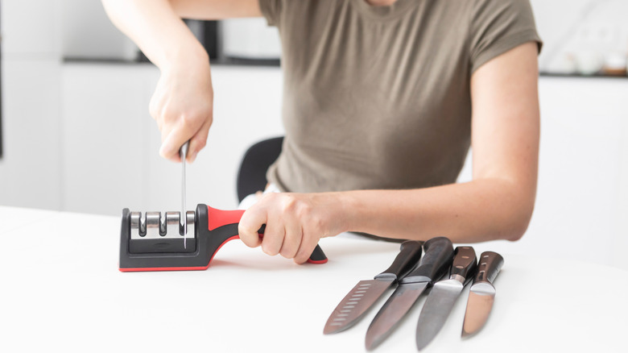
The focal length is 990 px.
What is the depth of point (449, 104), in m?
1.305
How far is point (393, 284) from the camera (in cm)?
94.4
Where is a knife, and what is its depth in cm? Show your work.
Location: (411, 289)
Endpoints: (366, 348), (449, 240)
Size in pixels = √((449 − 366)² + (348 − 240)²) = 136 px
True size ≈ 12.7 cm
Distance from the camera = focal length × true size ÷ size in pixels = 990 × 12.7 ÷ 136 = 92.4 cm
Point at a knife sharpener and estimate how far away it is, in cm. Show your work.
Location: (169, 233)
Endpoints: (121, 241), (317, 246)
Size in pixels = √((317 − 121)² + (246 − 241)²) = 196 px
True size ≈ 19.8 cm
Distance from the camera = focal length × true size ÷ size in pixels = 990 × 19.8 ÷ 196 = 100.0 cm
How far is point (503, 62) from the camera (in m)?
1.226
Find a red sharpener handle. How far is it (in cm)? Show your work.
Location: (235, 218)
Endpoints: (207, 213), (326, 259)
Size in pixels = √((326 − 207)² + (259 − 213)²) = 128 px
True size ≈ 13.1 cm
Distance from the camera = focal length × true size ÷ size in pixels = 990 × 13.1 ÷ 128 = 101.3 cm
